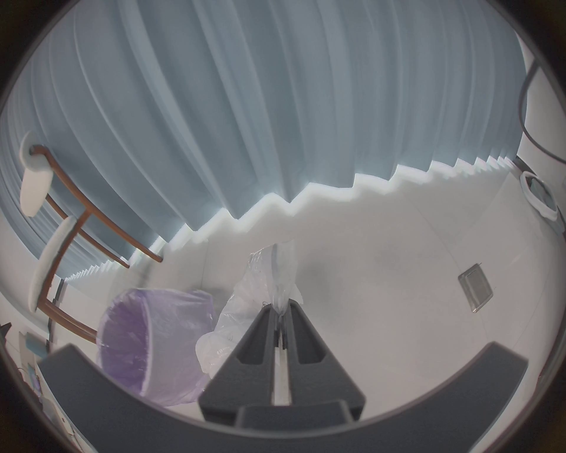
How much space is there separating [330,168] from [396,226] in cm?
29.8

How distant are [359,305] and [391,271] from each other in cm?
13.2

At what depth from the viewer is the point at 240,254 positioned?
0.52 m

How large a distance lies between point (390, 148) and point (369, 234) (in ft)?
1.02

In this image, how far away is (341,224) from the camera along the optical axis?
48.8cm

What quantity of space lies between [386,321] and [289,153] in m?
0.54

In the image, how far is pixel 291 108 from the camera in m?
0.38

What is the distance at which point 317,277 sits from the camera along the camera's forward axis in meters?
0.40

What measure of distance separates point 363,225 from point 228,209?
48.0cm

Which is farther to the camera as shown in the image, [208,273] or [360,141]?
[208,273]

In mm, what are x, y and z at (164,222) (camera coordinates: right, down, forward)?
(-532, -21, 581)

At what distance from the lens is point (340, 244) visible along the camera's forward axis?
0.44 meters

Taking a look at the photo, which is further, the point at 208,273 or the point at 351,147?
the point at 208,273

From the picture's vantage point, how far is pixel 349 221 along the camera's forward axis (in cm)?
48.5

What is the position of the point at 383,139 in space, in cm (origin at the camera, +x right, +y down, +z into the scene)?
(34.0, -29.3, 41.1)

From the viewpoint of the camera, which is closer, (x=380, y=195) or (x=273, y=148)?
(x=273, y=148)

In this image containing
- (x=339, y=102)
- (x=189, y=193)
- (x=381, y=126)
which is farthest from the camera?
(x=189, y=193)

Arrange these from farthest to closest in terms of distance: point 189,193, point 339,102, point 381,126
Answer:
point 189,193, point 381,126, point 339,102

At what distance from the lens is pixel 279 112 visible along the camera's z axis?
353 millimetres

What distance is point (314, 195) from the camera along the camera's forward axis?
0.61 m

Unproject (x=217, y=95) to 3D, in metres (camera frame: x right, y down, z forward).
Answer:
(-0.181, -0.366, 0.321)

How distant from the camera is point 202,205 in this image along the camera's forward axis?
1.883 feet

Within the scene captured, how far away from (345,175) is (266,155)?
28.3 cm
